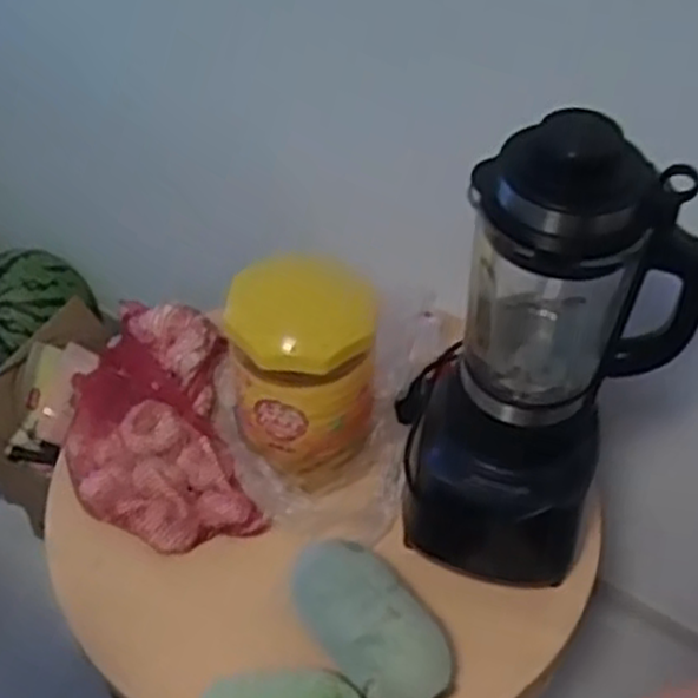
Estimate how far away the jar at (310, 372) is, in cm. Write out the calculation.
Edge pixels: (316, 256), (305, 490)
Physical span ≈ 23.6 cm
Apparent span = √((316 - 305)² + (490 - 256)²) = 234 px
Focal length ≈ 930 px
Depth = focal length · physical span / apparent span = 930 · 23.6 / 234 = 93.8 cm
